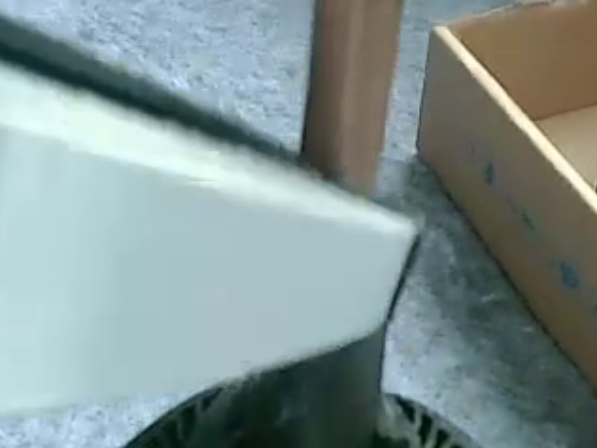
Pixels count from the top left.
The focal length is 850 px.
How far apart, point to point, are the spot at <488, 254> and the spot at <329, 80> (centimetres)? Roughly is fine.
About 19 cm, straight-line.
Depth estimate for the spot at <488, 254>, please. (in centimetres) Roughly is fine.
27 cm.
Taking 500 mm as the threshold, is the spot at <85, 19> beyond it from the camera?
No
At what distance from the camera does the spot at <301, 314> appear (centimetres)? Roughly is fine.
8 cm from the camera.
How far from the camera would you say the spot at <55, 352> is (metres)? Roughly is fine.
Somewhere near 0.06 m.
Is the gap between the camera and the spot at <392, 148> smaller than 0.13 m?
No
